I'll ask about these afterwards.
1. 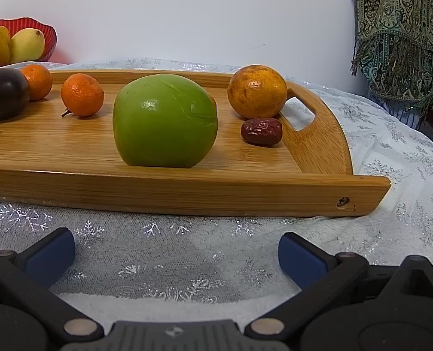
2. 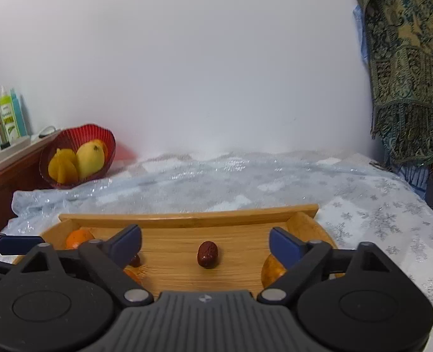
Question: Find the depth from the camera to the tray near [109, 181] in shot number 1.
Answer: Roughly 5.9 inches.

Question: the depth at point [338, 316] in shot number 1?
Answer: I'd estimate 2.3 inches.

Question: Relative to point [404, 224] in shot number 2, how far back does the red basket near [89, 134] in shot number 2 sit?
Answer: Depth difference is 12.6 inches.

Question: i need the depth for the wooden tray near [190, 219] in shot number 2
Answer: The depth is 11.2 inches.

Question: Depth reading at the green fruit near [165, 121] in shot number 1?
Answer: It's roughly 6.0 inches from the lens.

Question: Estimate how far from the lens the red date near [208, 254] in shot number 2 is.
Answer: About 8.8 inches.

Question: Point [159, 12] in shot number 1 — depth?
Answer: Estimated at 25.3 inches.

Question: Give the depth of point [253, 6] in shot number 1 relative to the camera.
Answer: It's about 25.5 inches away.

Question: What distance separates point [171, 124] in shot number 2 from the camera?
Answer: Close to 24.0 inches.

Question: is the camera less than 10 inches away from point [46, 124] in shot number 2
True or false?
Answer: False.

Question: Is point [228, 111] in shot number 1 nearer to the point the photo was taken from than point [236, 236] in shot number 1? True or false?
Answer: False.

